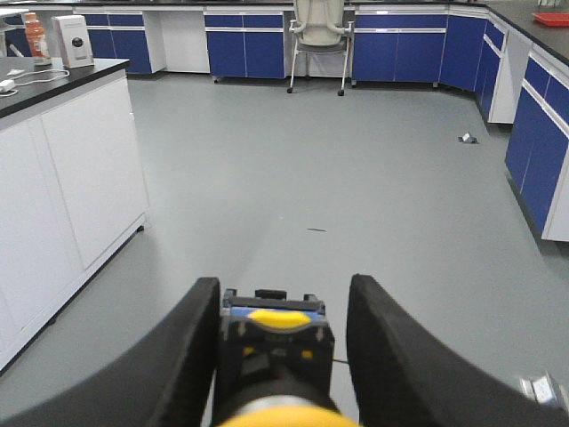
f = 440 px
Looking through the camera, pixel (171,377) is about 0.07 metres away.
Along the camera's viewing axis, pixel (259,208) is 2.26 metres out.
Weighing pixel (357,397) against pixel (412,305) for camera distance, the nearer is pixel (357,397).
The difference in camera distance, pixel (365,101) minus pixel (344,302), is 2.33 metres.
From the lens, pixel (241,149) is about 2.98 metres away.
